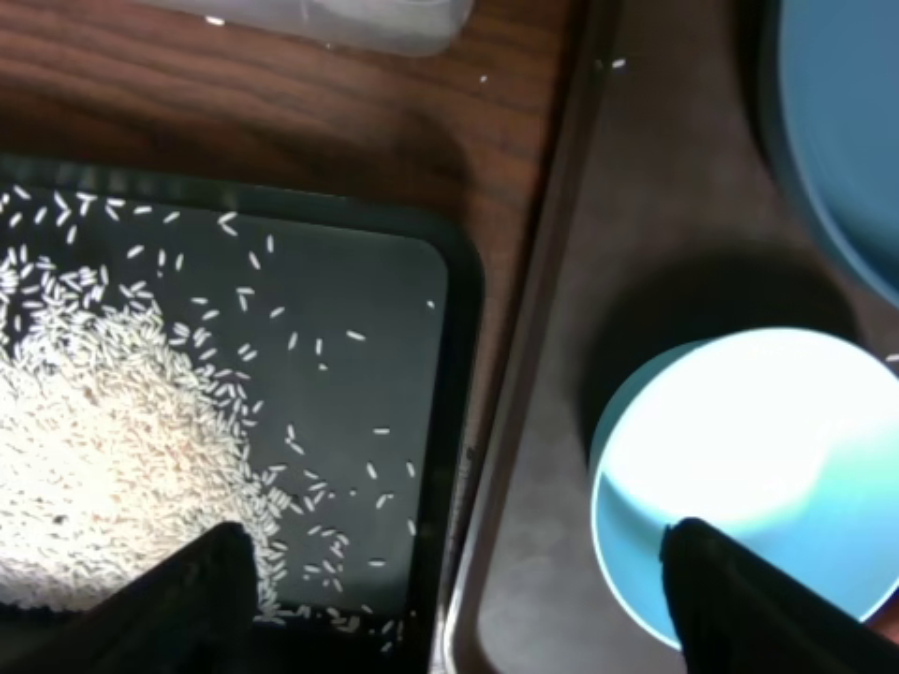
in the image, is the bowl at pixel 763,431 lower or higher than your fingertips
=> higher
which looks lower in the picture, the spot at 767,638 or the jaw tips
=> the spot at 767,638
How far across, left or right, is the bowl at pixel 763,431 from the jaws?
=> 12.7 cm right
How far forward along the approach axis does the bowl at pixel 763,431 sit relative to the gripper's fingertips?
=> 13.6 cm
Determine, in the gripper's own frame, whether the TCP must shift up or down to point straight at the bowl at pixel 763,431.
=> down
